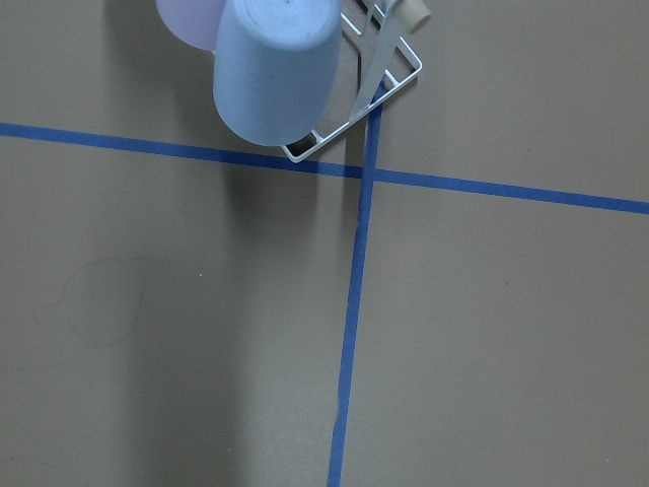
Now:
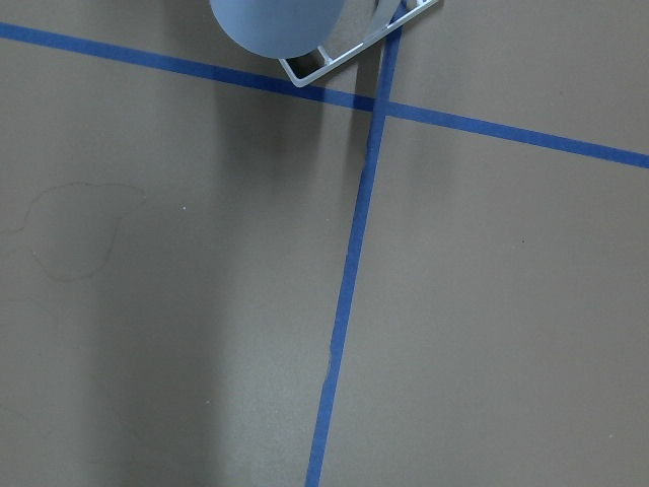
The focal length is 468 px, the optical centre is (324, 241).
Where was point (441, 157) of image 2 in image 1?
[426, 214]
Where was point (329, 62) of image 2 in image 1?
[320, 140]
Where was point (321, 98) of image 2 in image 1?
[316, 171]
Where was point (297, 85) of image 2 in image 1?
[294, 161]
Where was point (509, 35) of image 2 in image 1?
[477, 103]
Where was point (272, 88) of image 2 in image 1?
[272, 165]
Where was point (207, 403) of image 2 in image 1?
[229, 450]
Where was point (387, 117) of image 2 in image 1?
[375, 182]
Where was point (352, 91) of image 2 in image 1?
[342, 162]
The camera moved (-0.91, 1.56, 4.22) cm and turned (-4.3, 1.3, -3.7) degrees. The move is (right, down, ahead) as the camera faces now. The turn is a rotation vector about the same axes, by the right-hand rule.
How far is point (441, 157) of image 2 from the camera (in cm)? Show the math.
Match in image 1: (426, 214)
Lens distortion: small
Without the rotation = (426, 214) rotated by (4.3, -1.3, 3.7) degrees = (418, 185)
Shift in y = 185 - 157 = 28 px
Pixels from centre = 185 - 241 = -56 px
Depth = (focal length * move down - pixels from centre * move ahead) / shift = (468 * 1.56 - (-56) * 4.22) / 28 = (730.08 - (-236.32)) / 28 = 966.4 / 28 = 34.5 cm
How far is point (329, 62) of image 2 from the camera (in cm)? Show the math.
Match in image 1: (320, 140)
Lens distortion: small
Without the rotation = (320, 140) rotated by (4.3, -1.3, 3.7) degrees = (317, 102)
Shift in y = 102 - 62 = 40 px
Pixels from centre = 102 - 241 = -139 px
Depth = (focal length * move down - pixels from centre * move ahead) / shift = (468 * 1.56 - (-139) * 4.22) / 40 = (730.08 - (-586.58)) / 40 = 1316.66 / 40 = 32.9 cm
